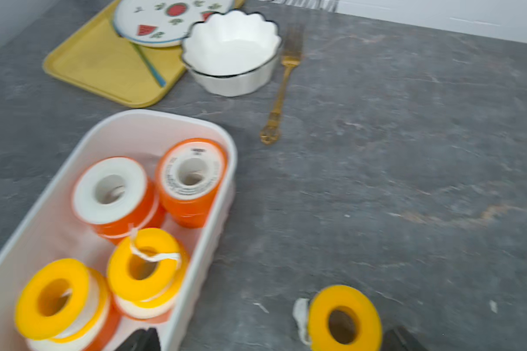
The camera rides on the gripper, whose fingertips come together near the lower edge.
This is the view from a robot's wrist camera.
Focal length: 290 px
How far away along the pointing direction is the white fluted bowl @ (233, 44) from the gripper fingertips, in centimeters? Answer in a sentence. Ignoring sideways offset, the white fluted bowl @ (233, 44) is ahead of the fingertips along the gripper's pointing direction by 43.0 centimeters.
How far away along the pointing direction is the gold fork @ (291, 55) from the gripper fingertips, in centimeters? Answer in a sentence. Ignoring sideways offset, the gold fork @ (291, 55) is ahead of the fingertips along the gripper's pointing direction by 41.1 centimeters.
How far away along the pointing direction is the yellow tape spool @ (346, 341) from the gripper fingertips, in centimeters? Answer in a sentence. Ignoring sideways offset, the yellow tape spool @ (346, 341) is ahead of the fingertips along the gripper's pointing direction by 10.4 centimeters.
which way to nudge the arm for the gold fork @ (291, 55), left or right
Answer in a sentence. In this image, the gold fork @ (291, 55) sits on the gripper's right.
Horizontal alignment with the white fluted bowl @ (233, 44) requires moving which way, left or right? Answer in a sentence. Aligning the TCP with the white fluted bowl @ (233, 44) requires a shift to the left.
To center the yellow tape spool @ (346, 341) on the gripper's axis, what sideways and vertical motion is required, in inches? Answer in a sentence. Aligning the claw with the yellow tape spool @ (346, 341) in gripper coordinates takes 2.6 inches to the right and 5.6 inches down.
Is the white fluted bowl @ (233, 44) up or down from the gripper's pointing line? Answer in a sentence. In gripper coordinates, the vertical direction toward the white fluted bowl @ (233, 44) is up.
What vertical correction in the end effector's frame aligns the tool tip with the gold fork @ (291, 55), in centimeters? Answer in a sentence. In the gripper frame, the vertical correction needed to align with the gold fork @ (291, 55) is 4.1 centimeters up.
